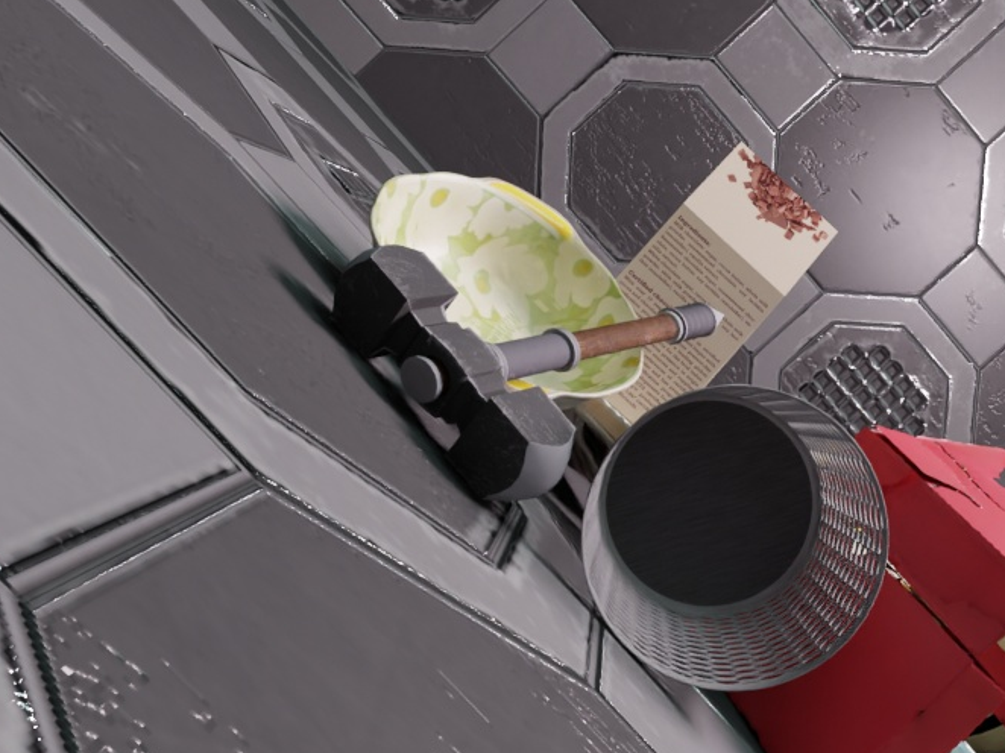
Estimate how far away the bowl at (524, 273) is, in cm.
85.9
